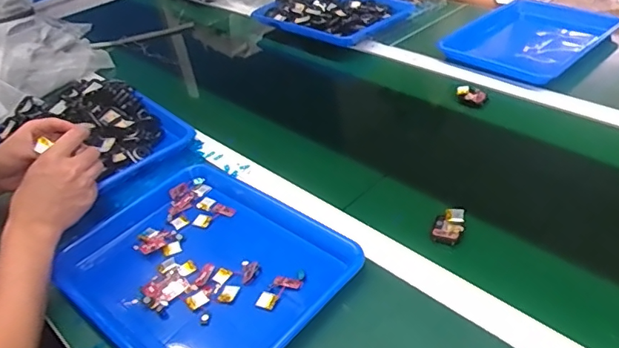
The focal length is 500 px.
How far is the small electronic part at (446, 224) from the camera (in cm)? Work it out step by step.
Edges: (450, 207), (450, 245)
Real size: about 4.8 cm
Apparent size = 245 - 207 = 38 px
Distance = focal length * real size / apparent size = 500 * 4.8 / 38 = 63.2 cm
